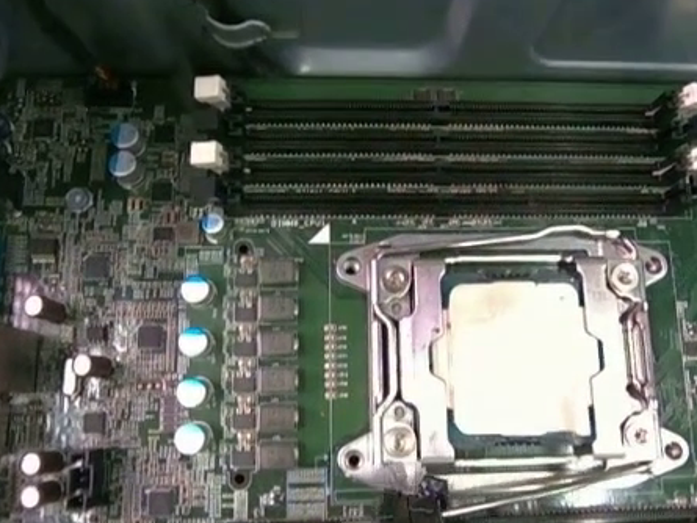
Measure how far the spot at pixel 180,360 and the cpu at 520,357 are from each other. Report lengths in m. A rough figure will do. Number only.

0.10

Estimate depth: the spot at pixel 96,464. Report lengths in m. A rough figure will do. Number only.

0.17

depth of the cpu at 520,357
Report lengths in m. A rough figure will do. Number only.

0.18

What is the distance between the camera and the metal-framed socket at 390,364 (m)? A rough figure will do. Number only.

0.18

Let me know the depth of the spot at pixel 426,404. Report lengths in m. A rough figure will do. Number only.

0.17

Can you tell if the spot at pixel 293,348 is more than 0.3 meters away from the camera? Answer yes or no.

No.

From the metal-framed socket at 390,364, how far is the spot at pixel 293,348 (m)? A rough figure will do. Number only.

0.03

